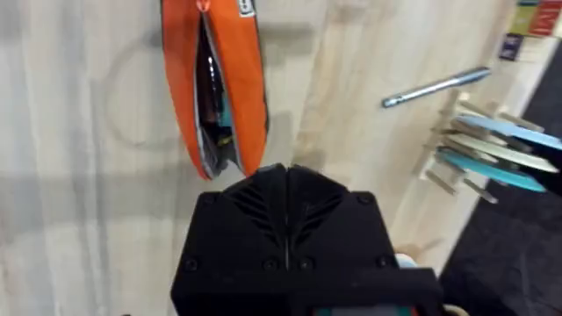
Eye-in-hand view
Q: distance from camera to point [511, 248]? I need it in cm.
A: 196.6 centimetres
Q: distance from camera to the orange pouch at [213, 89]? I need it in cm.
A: 31.8 centimetres
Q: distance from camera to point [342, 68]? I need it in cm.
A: 37.0 centimetres
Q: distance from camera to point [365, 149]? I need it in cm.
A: 42.4 centimetres
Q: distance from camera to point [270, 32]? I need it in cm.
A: 33.8 centimetres
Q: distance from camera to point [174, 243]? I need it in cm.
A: 42.8 centimetres
